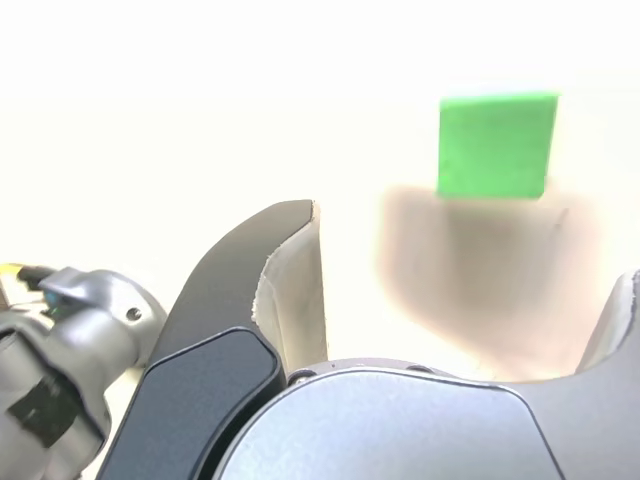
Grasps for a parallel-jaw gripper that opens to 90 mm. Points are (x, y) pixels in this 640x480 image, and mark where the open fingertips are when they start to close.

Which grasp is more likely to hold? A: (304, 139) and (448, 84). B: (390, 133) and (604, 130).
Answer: B

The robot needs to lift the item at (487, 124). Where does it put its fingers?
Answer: [[416, 133], [570, 130]]

